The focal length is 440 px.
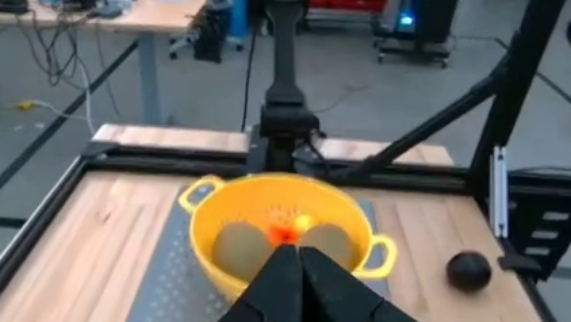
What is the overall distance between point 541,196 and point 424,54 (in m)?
3.452

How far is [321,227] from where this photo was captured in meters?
0.385

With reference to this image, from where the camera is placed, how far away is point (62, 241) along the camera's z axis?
0.637 m

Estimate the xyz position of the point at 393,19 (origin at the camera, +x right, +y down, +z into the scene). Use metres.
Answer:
(0.963, -1.273, 4.129)

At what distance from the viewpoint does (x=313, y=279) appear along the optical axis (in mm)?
85

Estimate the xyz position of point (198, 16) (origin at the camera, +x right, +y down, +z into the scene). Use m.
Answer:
(-0.416, -0.676, 2.094)

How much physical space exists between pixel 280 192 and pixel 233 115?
8.304 ft

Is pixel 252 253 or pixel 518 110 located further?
pixel 518 110

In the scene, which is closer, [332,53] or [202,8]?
[202,8]

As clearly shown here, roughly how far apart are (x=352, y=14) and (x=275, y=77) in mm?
4091

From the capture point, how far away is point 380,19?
4.232 meters

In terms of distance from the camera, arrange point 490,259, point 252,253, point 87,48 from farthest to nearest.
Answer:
1. point 87,48
2. point 490,259
3. point 252,253

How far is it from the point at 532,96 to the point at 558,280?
7.000 feet

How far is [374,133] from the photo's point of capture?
9.346 feet

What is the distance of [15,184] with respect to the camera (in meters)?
2.143

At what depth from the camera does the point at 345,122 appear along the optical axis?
9.698 ft

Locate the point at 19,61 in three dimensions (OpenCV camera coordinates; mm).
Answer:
(-2190, -819, 3520)

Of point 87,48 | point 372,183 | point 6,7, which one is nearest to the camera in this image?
point 372,183

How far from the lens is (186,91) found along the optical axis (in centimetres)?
320.1

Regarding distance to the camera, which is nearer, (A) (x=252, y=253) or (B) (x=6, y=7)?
(A) (x=252, y=253)

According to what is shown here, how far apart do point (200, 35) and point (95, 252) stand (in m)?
1.877

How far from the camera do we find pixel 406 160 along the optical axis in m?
0.911

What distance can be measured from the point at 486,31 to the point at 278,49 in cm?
484.5
